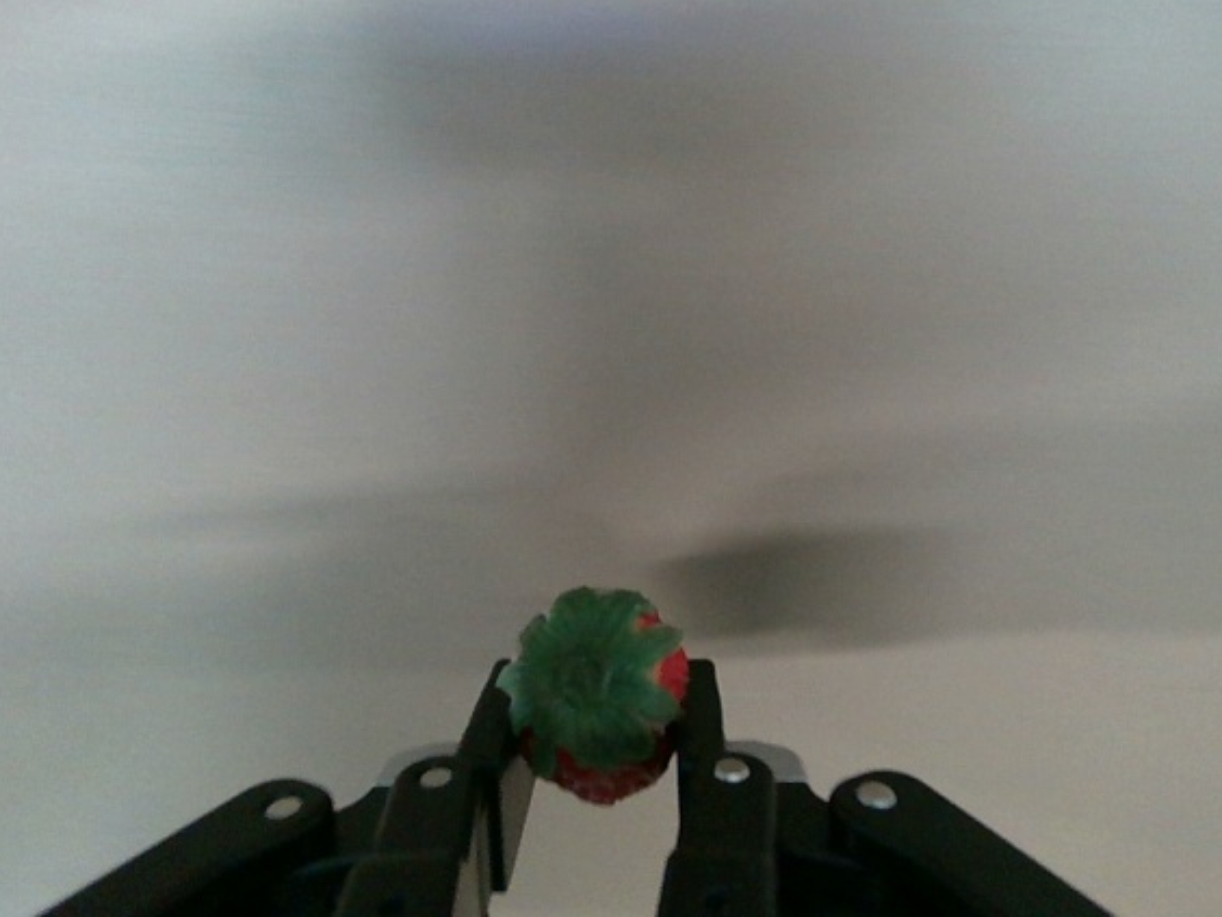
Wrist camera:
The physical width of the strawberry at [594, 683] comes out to 2.7 cm.
